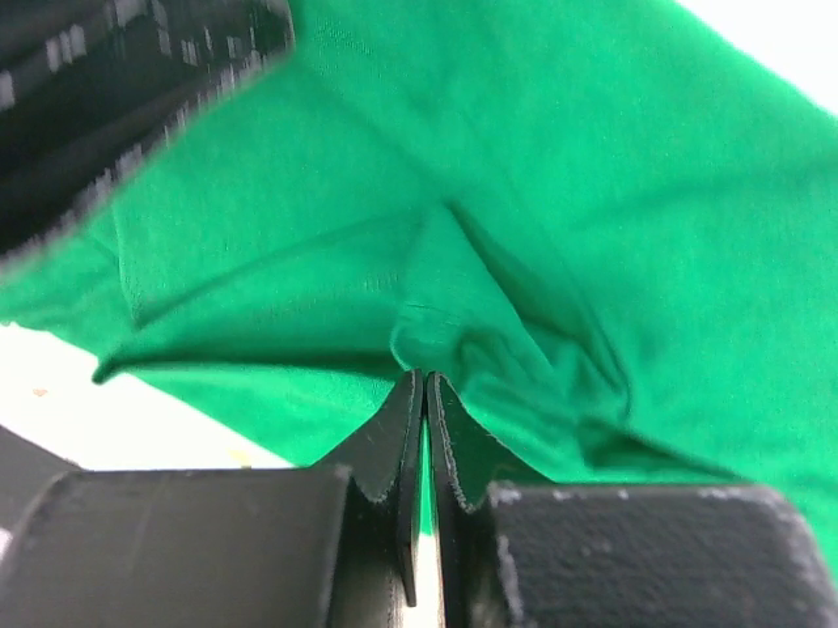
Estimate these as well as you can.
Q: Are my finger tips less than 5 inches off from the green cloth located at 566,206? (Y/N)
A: Y.
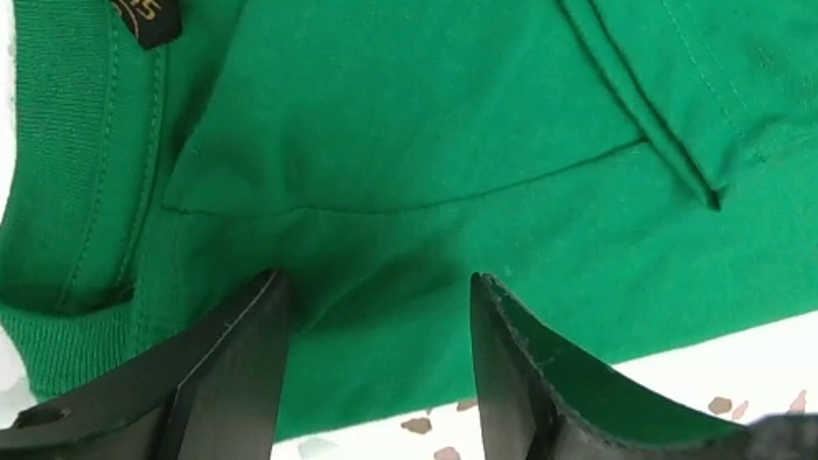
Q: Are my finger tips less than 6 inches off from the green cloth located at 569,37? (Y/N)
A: Y.
